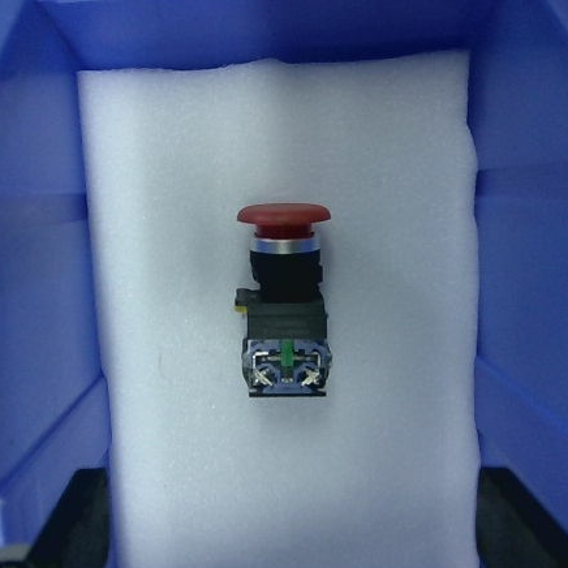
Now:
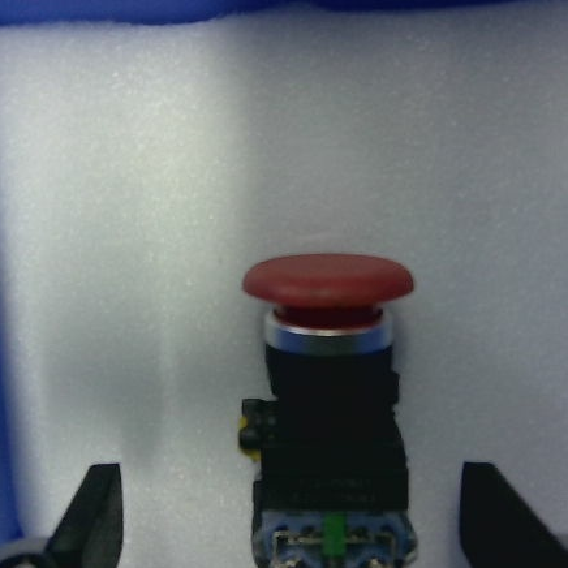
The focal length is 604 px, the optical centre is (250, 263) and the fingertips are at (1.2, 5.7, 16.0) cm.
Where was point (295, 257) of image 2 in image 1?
[267, 204]
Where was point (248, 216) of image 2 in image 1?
[240, 182]
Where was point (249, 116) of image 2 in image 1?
[240, 124]
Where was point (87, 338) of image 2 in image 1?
[144, 253]
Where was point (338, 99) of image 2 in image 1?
[292, 114]
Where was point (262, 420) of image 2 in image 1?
[248, 296]
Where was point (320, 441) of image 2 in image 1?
[279, 302]
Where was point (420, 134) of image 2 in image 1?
[339, 135]
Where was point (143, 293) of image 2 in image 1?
[179, 227]
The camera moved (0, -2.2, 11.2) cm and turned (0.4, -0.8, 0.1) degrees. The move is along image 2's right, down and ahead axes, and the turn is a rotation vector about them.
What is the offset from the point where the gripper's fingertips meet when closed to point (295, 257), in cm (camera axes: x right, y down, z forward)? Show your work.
In image 1: (267, 204)
Lens distortion: small
Corrected for the turn = (267, 204) rotated by (-0.4, 0.8, -0.1) degrees = (275, 208)
Shift in y = 208 − 257 = -49 px
Pixels from centre = 208 − 263 = -55 px
Depth = (focal length × move down − pixels from centre × move ahead) / shift = (604 × (-2.2) − (-55) × 11.2) / (-49) = (-1328.8 − (-616)) / (-49) = -712.8 / (-49) = 14.5 cm
Right of the camera = (x − centre x) × depth / focal length = (295 − 250) × 14.5 / 604 = 1.1 cm
Down from the camera = (y − centre y) × depth / focal length = (257 − 263) × 14.5 / 604 = -0.1 cm
From the fingertips = (right, down, depth) − fingertips = (1.1, -0.1, 14.5) − (1.2, 5.7, 16.0) = (-0.1, -5.8, -1.5) cm
Between the fingers? no
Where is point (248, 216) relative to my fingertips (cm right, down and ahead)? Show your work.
In image 1: (240, 182)
Lens distortion: small
Corrected for the turn = (240, 182) rotated by (-0.4, 0.8, -0.1) degrees = (248, 186)
Shift in y = 186 − 216 = -30 px
Pixels from centre = 186 − 263 = -77 px
Depth = (focal length × move down − pixels from centre × move ahead) / shift = (604 × (-2.2) − (-77) × 11.2) / (-30) = (-1328.8 − (-862.4)) / (-30) = -466.4 / (-30) = 15.5 cm
Right of the camera = (x − centre x) × depth / focal length = (248 − 250) × 15.5 / 604 = -0.1 cm
Down from the camera = (y − centre y) × depth / focal length = (216 − 263) × 15.5 / 604 = -1.2 cm
From the fingertips = (right, down, depth) − fingertips = (-0.1, -1.2, 15.5) − (1.2, 5.7, 16.0) = (-1.3, -6.9, -0.5) cm
Between the fingers? no
